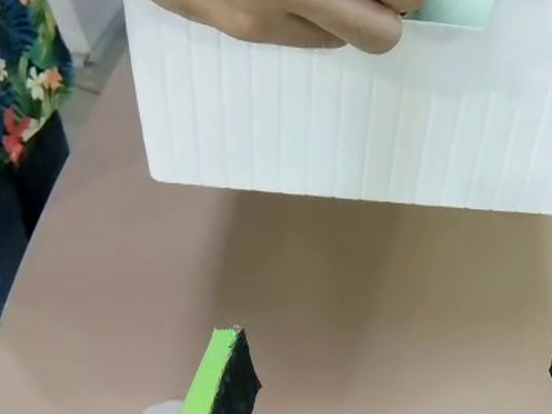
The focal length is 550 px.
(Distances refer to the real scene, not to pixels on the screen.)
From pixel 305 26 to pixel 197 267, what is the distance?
332 mm

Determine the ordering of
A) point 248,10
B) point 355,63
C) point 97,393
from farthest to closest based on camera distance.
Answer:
1. point 97,393
2. point 355,63
3. point 248,10

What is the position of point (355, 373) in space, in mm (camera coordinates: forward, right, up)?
(405, 58, -126)

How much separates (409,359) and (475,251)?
11.5 cm

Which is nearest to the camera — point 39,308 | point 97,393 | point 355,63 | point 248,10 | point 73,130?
point 248,10

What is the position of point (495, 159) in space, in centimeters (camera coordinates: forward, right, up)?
(27.6, 11.5, 2.5)

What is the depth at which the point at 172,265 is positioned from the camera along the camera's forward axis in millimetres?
484

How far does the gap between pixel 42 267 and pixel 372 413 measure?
32.7 centimetres

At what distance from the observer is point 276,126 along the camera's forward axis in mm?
283

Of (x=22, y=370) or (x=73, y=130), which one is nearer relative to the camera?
(x=22, y=370)

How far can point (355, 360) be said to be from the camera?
0.411 meters

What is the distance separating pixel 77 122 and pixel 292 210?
168.0 centimetres

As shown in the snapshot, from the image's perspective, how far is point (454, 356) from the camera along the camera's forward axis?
0.401 m

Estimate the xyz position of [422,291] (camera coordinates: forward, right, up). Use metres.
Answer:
(0.438, 0.117, -0.070)

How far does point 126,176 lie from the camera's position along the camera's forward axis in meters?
0.554

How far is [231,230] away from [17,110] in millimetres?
312

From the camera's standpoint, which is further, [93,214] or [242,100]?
[93,214]

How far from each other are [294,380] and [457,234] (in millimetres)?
189

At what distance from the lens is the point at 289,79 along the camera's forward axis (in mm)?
263

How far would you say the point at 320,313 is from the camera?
0.440 meters

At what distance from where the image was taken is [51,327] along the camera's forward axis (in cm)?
46.2

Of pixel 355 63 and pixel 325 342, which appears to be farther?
pixel 325 342

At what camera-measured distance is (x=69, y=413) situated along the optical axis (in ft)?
1.355
